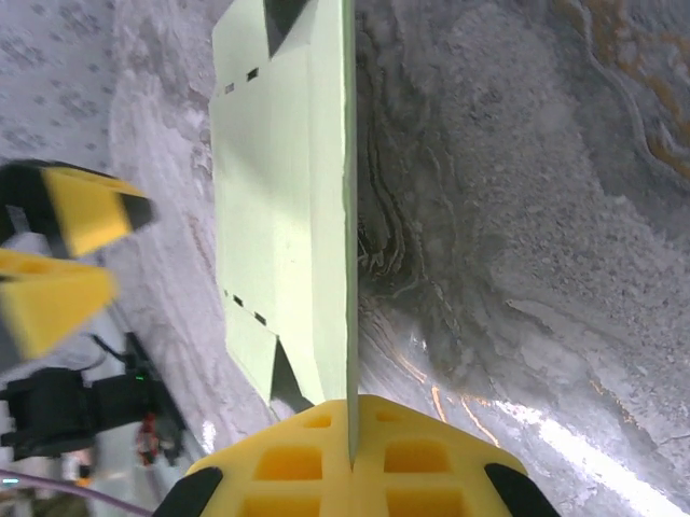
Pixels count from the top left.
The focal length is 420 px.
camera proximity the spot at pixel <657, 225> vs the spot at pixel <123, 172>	The spot at pixel <657, 225>.
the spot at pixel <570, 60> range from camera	15 cm.
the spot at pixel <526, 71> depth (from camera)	16 cm.
